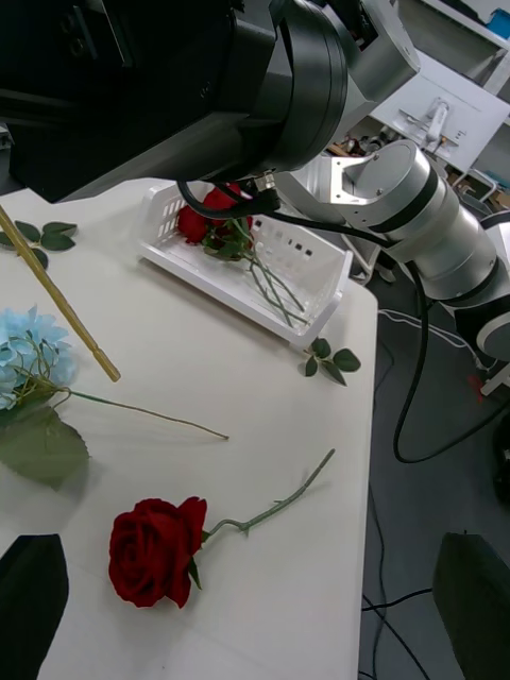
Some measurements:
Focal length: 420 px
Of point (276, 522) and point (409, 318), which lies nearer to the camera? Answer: Between point (276, 522) and point (409, 318), the one more in the foreground is point (276, 522).
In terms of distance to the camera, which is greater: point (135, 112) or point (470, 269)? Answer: From the camera's viewpoint, the farther of point (135, 112) and point (470, 269) is point (470, 269).
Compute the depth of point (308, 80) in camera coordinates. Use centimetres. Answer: Measured from the camera, point (308, 80) is 17.7 cm away.
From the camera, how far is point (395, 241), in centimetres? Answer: In camera coordinates, point (395, 241) has a depth of 33.4 cm.
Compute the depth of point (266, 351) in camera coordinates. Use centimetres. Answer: The depth of point (266, 351) is 69.9 cm.
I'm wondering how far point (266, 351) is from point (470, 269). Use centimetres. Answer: The estimated distance from point (266, 351) to point (470, 269) is 39.4 cm.
